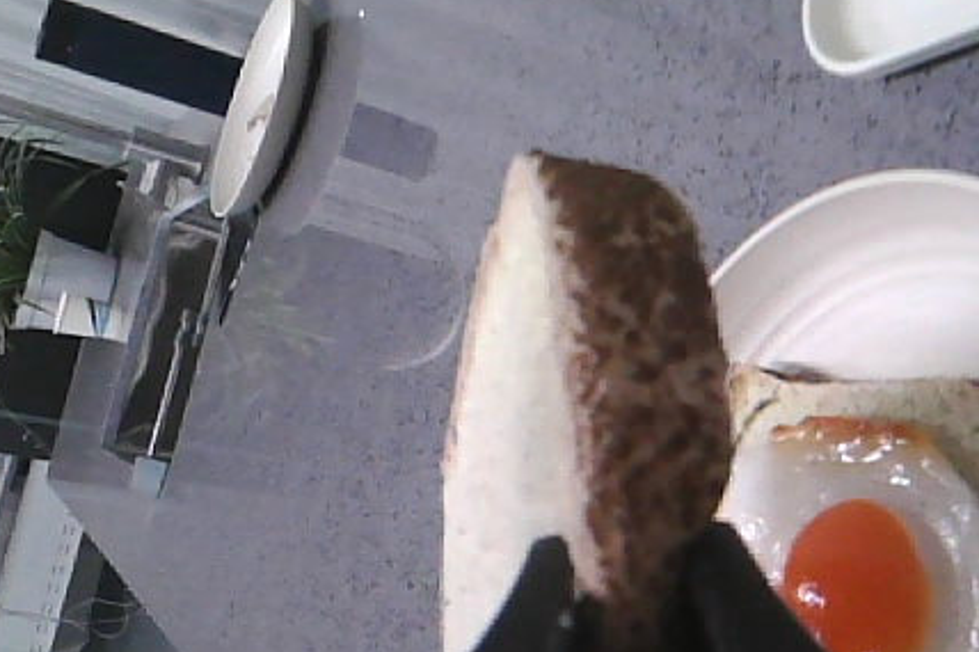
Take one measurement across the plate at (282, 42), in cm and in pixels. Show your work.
Real size: about 20.3 cm
Edges: (227, 216), (299, 2)
Apparent size = sqrt((299 - 227)^2 + (216 - 2)^2) = 226 px
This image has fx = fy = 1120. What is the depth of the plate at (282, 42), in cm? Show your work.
Distance from the camera = focal length * real size / apparent size = 1120 * 20.3 / 226 = 100.6 cm
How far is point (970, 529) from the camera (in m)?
0.206
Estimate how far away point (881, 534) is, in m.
0.219
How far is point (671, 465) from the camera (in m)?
0.100
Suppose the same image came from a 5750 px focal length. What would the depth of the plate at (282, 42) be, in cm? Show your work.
Distance from the camera = focal length * real size / apparent size = 5750 * 20.3 / 226 = 516.5 cm
